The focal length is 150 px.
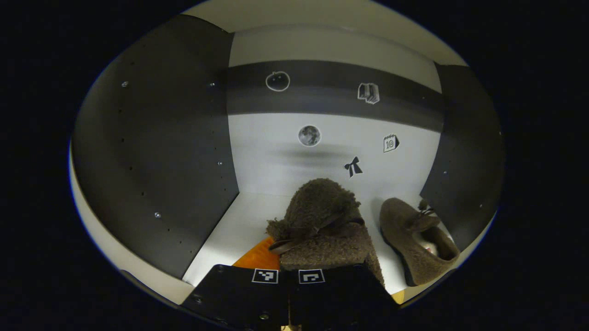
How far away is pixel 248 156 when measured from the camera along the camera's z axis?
0.973ft

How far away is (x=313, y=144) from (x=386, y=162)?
17.0cm

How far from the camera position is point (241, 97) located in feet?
0.768

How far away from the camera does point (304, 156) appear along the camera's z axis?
28.4 cm

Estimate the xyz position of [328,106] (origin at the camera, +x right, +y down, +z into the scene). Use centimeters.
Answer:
(6.0, -12.0, 23.2)

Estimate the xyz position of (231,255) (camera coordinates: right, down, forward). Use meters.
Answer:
(-0.095, 0.154, 0.172)

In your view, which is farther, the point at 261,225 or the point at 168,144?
the point at 261,225

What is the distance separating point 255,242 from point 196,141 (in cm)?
20.4

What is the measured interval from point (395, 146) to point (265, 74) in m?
0.302

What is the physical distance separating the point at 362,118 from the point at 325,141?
8.8cm

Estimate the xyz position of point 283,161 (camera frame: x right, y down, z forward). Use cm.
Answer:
(-2.1, -1.4, 29.4)

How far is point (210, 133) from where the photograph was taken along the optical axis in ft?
0.714

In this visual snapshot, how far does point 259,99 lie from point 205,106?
0.099m

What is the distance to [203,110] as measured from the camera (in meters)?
0.189

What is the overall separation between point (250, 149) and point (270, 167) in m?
0.061

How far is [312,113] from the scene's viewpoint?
24.2 centimetres

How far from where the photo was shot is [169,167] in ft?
0.443

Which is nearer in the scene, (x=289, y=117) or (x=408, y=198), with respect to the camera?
(x=289, y=117)

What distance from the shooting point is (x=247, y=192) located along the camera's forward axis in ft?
1.122

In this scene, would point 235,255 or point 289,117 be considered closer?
point 235,255

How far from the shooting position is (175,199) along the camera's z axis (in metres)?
0.144

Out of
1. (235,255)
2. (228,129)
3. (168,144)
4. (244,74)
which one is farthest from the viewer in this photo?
(228,129)

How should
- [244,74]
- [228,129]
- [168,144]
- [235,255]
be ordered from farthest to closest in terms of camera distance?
[228,129], [244,74], [235,255], [168,144]
